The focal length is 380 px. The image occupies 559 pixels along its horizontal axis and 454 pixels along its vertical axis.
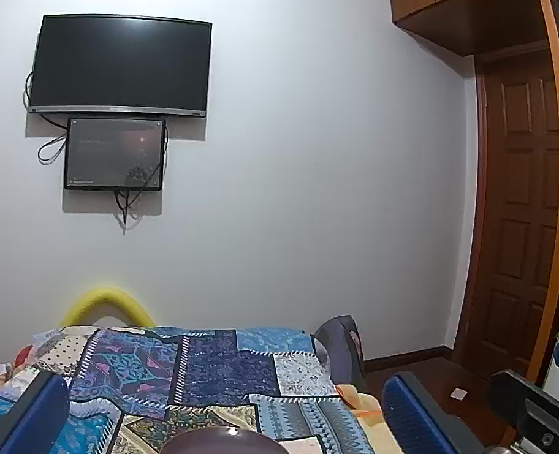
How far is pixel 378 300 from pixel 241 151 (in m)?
1.100

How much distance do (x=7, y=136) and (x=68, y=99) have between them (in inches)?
12.26

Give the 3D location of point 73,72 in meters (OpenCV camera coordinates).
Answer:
(-0.781, -0.635, 1.236)

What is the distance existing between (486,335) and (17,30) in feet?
9.701

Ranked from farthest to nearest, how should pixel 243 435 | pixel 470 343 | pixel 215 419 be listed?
pixel 470 343, pixel 215 419, pixel 243 435

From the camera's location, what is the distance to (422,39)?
6.661ft

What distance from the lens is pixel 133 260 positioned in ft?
4.854

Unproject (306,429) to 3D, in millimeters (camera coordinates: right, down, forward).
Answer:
(56, 344, 582)

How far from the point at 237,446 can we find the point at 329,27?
1891 millimetres

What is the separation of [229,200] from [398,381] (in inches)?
61.12

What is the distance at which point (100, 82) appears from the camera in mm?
1285

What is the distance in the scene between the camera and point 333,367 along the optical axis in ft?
5.321

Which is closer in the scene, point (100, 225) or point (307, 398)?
point (307, 398)

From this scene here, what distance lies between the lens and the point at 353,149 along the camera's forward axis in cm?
186.5

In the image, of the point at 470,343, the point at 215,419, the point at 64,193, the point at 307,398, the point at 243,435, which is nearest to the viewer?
the point at 243,435

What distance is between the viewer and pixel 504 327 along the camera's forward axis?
191.4cm

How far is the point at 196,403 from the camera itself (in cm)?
63.3

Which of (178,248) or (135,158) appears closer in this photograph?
(135,158)

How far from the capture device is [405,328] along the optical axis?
215.9cm

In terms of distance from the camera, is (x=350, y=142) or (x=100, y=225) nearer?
(x=100, y=225)

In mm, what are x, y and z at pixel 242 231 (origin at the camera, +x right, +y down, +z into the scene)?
(-163, 18, 1660)

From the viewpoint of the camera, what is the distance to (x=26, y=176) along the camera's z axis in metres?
1.263

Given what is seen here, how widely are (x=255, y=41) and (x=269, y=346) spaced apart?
137.6 centimetres
